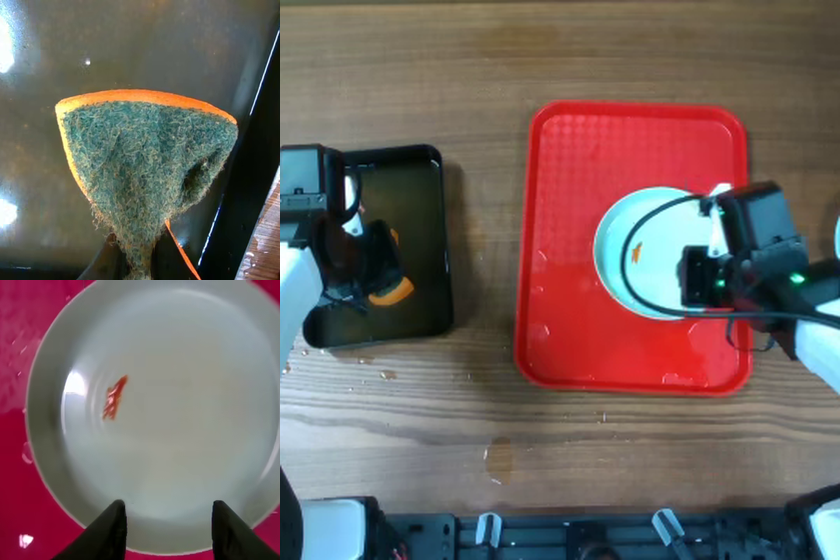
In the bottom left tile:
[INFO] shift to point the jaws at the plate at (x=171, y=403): right 0.1 cm; up 1.0 cm
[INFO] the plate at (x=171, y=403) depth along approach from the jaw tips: 8.7 cm
